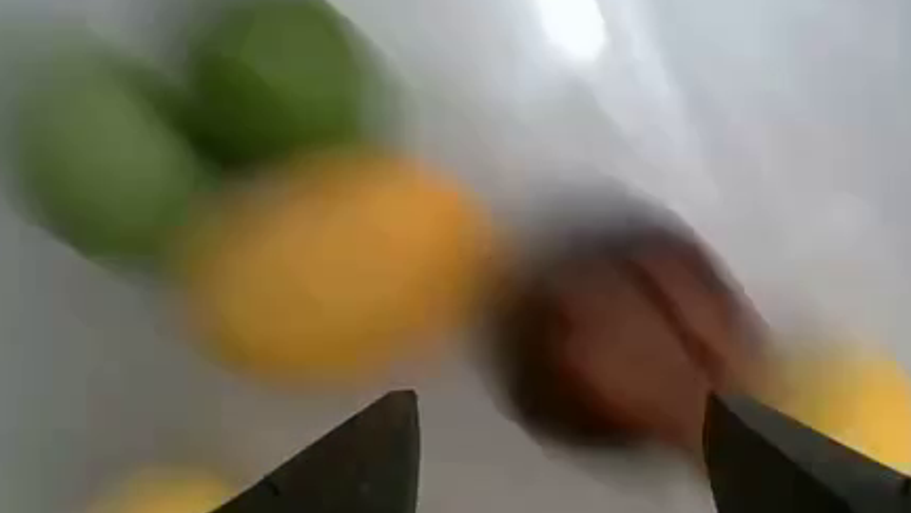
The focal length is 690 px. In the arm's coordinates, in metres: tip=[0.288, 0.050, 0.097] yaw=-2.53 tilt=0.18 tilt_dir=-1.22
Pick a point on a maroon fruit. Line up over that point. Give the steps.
Maroon fruit: at (625, 330)
Spot straight below the gripper: (514, 302)
Error right in the image: about 0.026 m
Error up in the image: about -0.001 m
Image right, in the arm's axes = (cos(yaw), sin(yaw)) = (cos(-2.53), sin(-2.53)) = (-0.819, -0.574)
Image up, in the arm's axes = (-sin(yaw), cos(yaw)) = (0.574, -0.819)
Move = error right * image right + error up * image up = 0.026 * (-0.819, -0.574) + (-0.001) * (0.574, -0.819) = (-0.022, -0.014) m
Goal = tip + move = (0.288, 0.050) + (-0.022, -0.014) = (0.266, 0.036) m
Distance to move = sqrt((-0.022)^2 + (-0.014)^2) = 0.026 m
Lined up before moving (within 0.02 m)? 0.026 >= 0.02, so no
